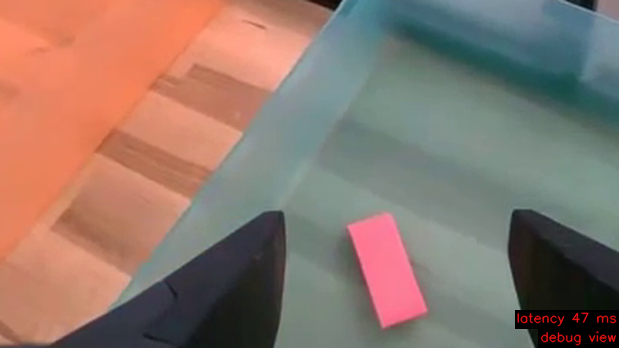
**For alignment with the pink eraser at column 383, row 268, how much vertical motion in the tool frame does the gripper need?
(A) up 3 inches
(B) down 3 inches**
B

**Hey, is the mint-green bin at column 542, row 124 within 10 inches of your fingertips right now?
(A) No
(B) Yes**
B

